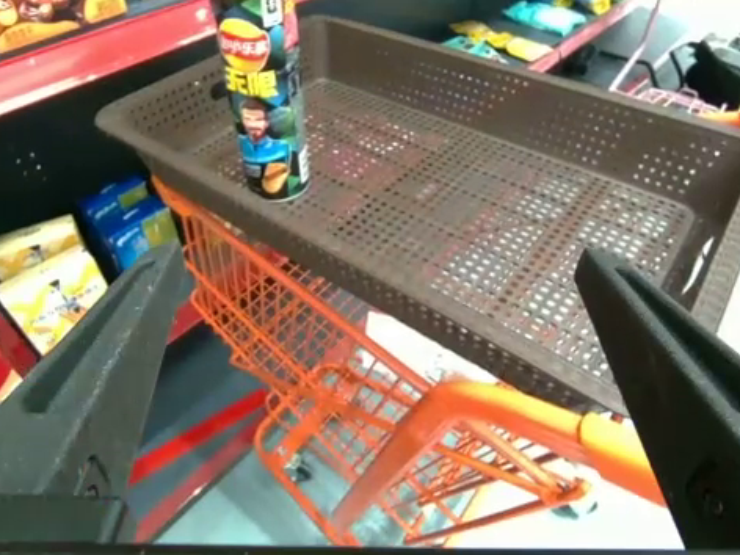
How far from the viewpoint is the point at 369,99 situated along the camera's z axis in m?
0.622

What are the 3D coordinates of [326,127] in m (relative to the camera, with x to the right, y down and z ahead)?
(-0.050, -0.172, 0.585)

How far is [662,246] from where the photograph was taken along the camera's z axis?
0.458 metres

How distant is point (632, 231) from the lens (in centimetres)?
47.5

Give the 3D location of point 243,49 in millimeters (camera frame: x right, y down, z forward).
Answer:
(-98, -178, 391)

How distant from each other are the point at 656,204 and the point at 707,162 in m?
0.054

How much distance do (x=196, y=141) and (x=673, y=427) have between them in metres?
0.556

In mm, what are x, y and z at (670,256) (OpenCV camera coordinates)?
(259, -18, 449)

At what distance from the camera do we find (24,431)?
0.065 meters

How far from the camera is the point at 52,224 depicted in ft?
1.783

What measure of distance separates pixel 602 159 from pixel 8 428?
55.2 centimetres

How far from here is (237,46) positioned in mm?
389

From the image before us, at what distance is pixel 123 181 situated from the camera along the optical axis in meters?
0.620

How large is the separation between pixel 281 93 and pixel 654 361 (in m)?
0.397

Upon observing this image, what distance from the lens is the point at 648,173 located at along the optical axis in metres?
0.501

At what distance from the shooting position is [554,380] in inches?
12.03
